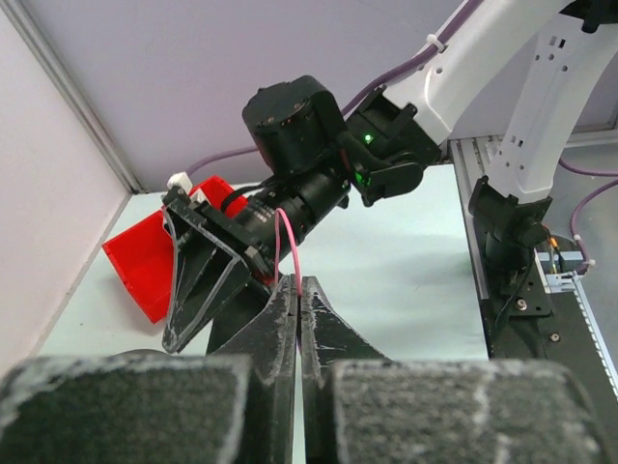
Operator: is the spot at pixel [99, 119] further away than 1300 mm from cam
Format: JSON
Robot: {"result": false}
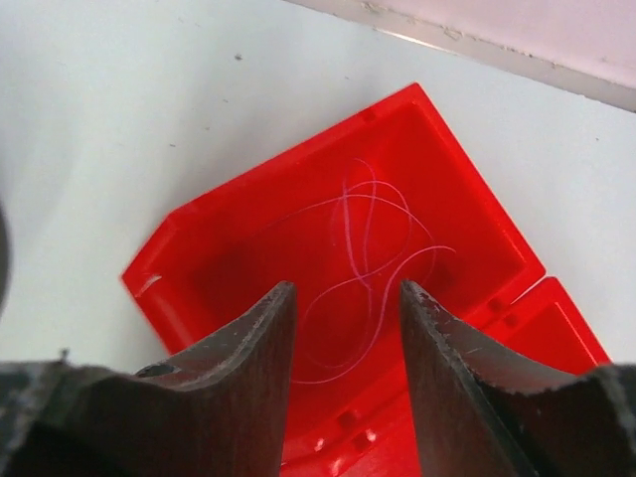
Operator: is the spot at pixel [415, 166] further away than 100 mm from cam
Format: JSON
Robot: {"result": true}
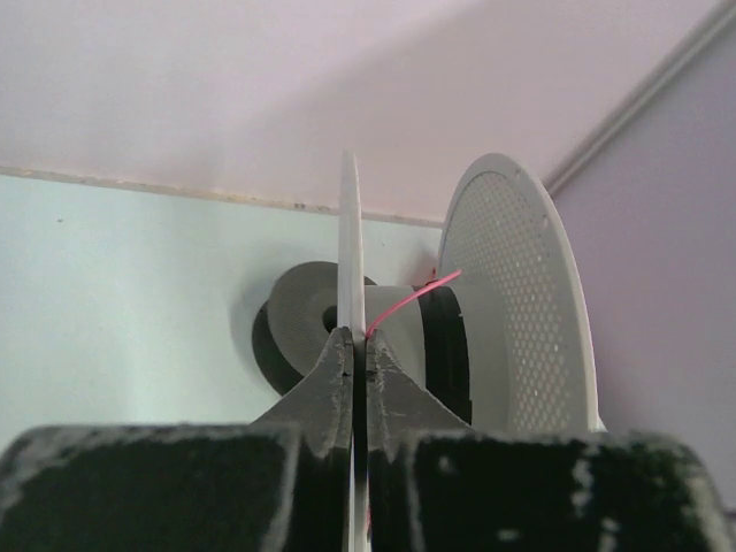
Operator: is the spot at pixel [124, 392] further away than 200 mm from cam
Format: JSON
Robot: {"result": true}
